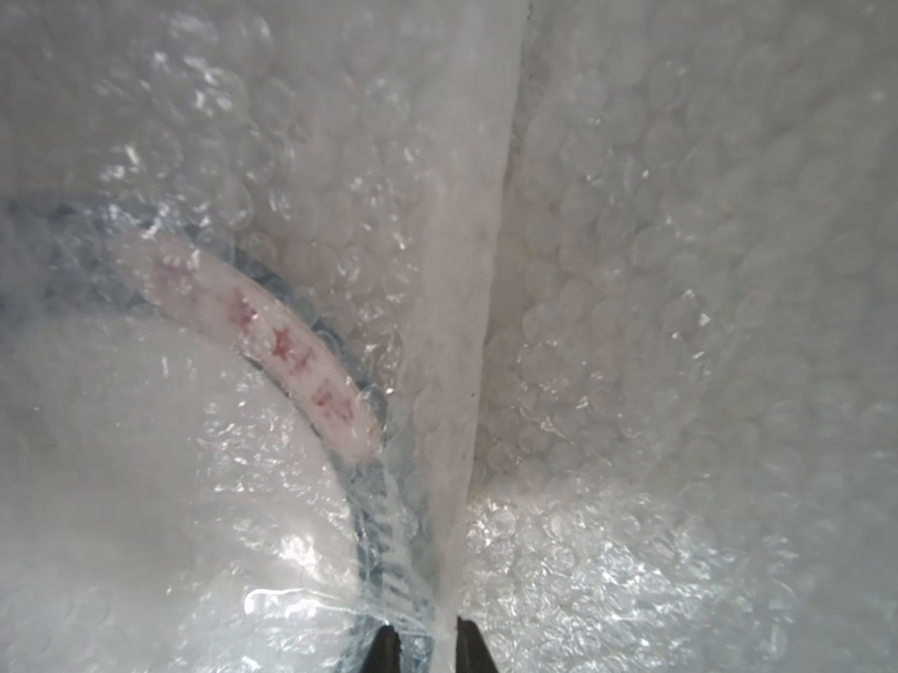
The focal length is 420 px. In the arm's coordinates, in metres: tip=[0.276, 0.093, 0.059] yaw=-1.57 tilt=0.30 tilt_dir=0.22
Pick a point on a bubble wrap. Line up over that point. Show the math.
Bubble wrap: at (757, 568)
Where the gripper would land: (441, 526)
Gap right in the picture ≈ 0.096 m
Gap up in the picture ≈ -0.005 m
Picture right, in the arm's axes = (cos(yaw), sin(yaw)) = (cos(-1.57), sin(-1.57)) = (0.001, -1.000)
Picture up, in the arm's axes = (-sin(yaw), cos(yaw)) = (1.000, 0.001)
Move = gap right × picture right + gap up × picture up = 0.096 × (0.001, -1.000) + (-0.005) × (1.000, 0.001) = (-0.005, -0.096) m
Target = tip + move = (0.276, 0.093) + (-0.005, -0.096) = (0.271, -0.003) m
Length of the move = √((-0.005)² + (-0.096)²) = 0.096 m
Already lined up (within 0.02 m)? 0.096 ≥ 0.02, so no
